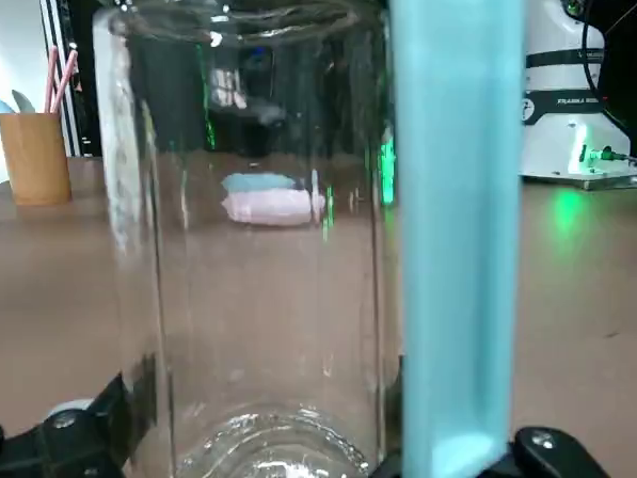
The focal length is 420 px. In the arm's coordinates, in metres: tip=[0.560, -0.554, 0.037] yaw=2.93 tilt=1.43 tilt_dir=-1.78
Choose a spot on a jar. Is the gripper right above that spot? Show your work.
Jar: at (264, 234)
Where the gripper would land: (280, 446)
Error right in the image ≈ 0.003 m
Error up in the image ≈ -0.038 m (measured parallel to the ground, though from here the point appears above the landing spot)
Image right, in the arm's axes = (cos(yaw), sin(yaw)) = (cos(2.93), sin(2.93)) = (-0.978, 0.210)
Image up, in the arm's axes = (-sin(yaw), cos(yaw)) = (-0.210, -0.978)
Move = error right × image right + error up × image up = 0.003 × (-0.978, 0.210) + (-0.038) × (-0.210, -0.978) = (0.005, 0.038) m
Target = tip + move = (0.560, -0.554) + (0.005, 0.038) = (0.565, -0.516) m
Distance to move = √(0.005² + 0.038²) = 0.038 m
Lined up (within 0.02 m)? 0.038 ≥ 0.02, so no
